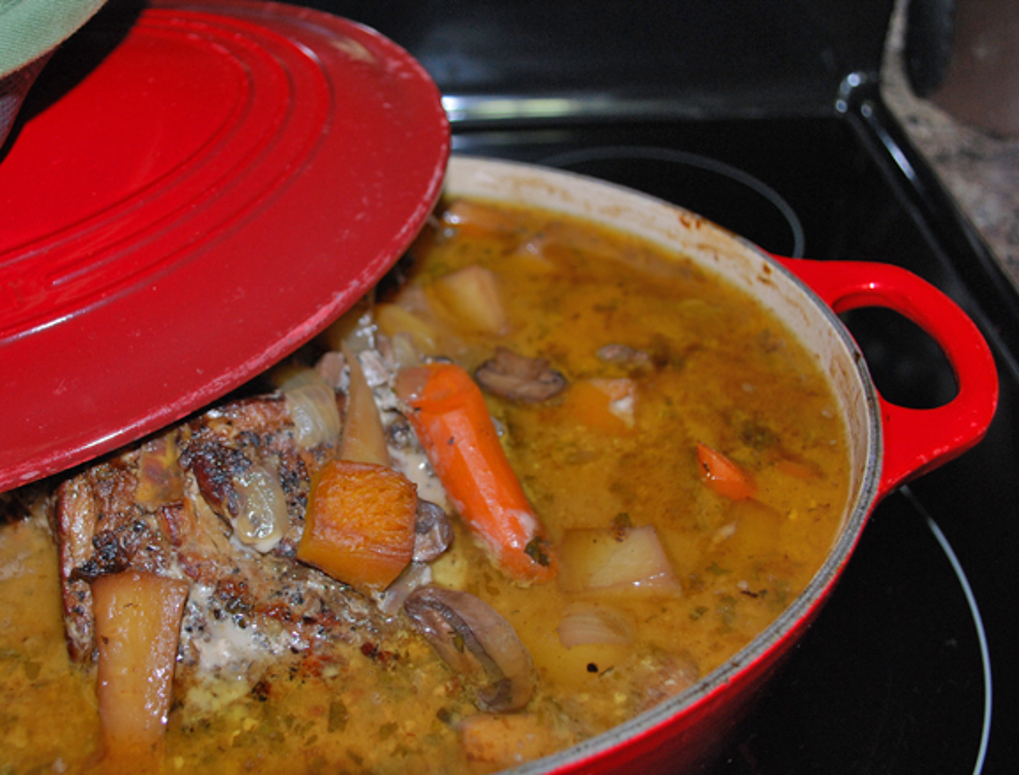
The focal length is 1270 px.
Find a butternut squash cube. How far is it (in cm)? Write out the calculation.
Location: (360, 524)
Edges: (358, 588), (361, 462)
Apparent span = sqrt((361 - 358)^2 + (588 - 462)^2) = 126 px
Real span ≈ 4.0 cm
Distance = focal length * real span / apparent span = 1270 * 4.0 / 126 = 40.3 cm
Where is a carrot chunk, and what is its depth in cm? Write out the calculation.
Location: (475, 468)
Edges: (420, 367), (538, 579)
Apparent span = sqrt((538 - 420)^2 + (579 - 367)^2) = 243 px
Real span ≈ 8.3 cm
Distance = focal length * real span / apparent span = 1270 * 8.3 / 243 = 43.4 cm
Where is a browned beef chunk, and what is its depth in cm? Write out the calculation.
Location: (197, 529)
Edges: (55, 498), (381, 614)
Apparent span = sqrt((381 - 55)^2 + (614 - 498)^2) = 346 px
Real span ≈ 11.1 cm
Distance = focal length * real span / apparent span = 1270 * 11.1 / 346 = 40.7 cm
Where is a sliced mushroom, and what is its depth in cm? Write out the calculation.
Location: (475, 644)
Edges: (420, 588), (529, 699)
Apparent span = sqrt((529 - 420)^2 + (699 - 588)^2) = 156 px
Real span ≈ 4.9 cm
Distance = focal length * real span / apparent span = 1270 * 4.9 / 156 = 39.9 cm
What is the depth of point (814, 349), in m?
0.470
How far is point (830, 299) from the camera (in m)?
0.461
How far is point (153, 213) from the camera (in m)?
0.388
